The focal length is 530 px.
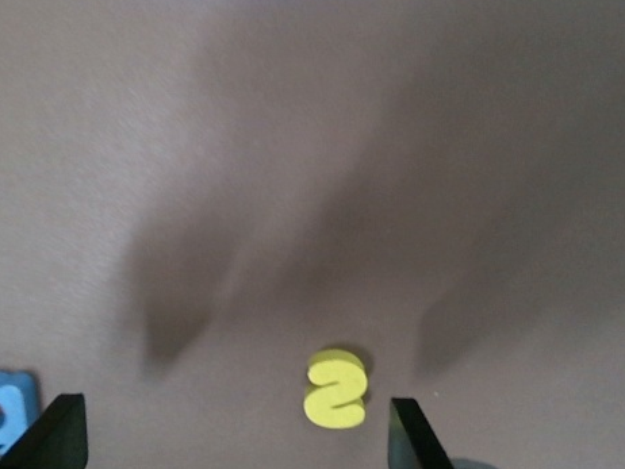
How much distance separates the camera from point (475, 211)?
16.6 cm

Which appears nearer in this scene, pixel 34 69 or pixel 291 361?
pixel 34 69

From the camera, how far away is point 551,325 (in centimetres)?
17.6

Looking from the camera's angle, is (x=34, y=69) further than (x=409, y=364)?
No

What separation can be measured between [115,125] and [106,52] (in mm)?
22

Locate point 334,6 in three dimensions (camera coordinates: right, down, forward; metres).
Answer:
(0.006, -0.066, 0.150)

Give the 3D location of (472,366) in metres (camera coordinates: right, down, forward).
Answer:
(0.053, 0.044, 0.179)

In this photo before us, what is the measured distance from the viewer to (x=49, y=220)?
0.533 feet

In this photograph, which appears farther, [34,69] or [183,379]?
[183,379]

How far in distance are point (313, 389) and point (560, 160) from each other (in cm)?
10.5

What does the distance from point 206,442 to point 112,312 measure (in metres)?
0.06

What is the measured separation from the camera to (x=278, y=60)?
0.15 metres

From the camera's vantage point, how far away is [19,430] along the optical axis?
171 mm

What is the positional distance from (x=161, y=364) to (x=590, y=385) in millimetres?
144

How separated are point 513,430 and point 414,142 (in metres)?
0.11

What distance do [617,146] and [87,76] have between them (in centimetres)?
16.1

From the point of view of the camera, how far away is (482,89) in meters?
0.16

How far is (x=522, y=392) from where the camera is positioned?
0.18 m

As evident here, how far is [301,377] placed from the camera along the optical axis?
0.18 metres

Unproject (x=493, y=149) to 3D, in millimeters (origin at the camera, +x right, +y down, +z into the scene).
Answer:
(54, -26, 161)

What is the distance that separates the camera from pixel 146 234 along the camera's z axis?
0.17 metres
